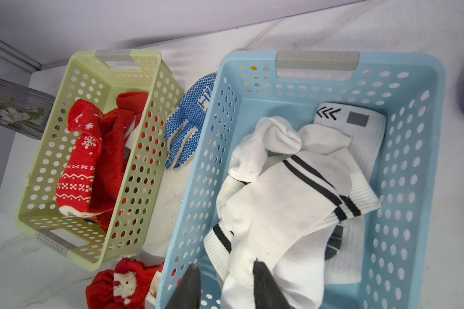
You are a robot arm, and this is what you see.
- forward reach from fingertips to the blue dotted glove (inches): 10.2
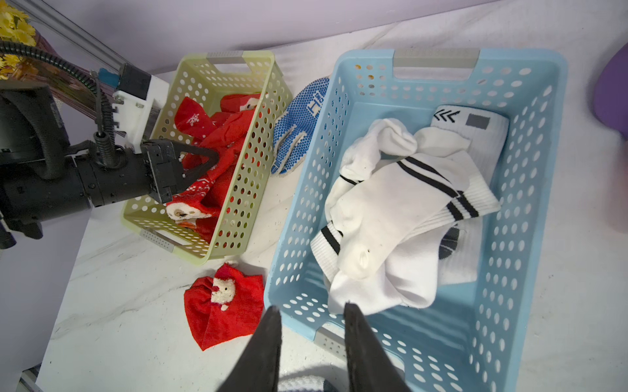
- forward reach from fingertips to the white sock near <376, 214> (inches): 5.0
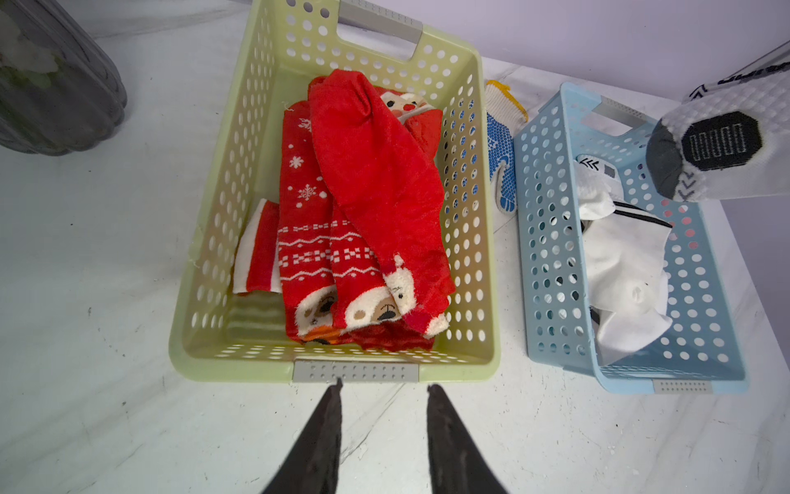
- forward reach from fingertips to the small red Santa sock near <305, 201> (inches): 6.4
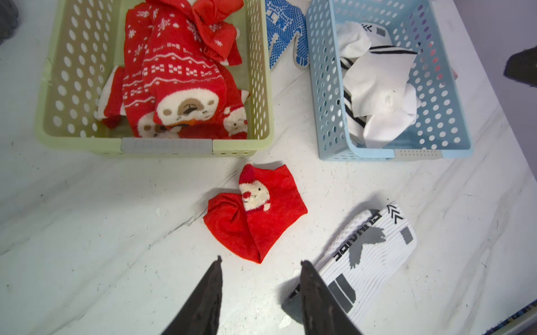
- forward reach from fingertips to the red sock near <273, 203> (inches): 5.5
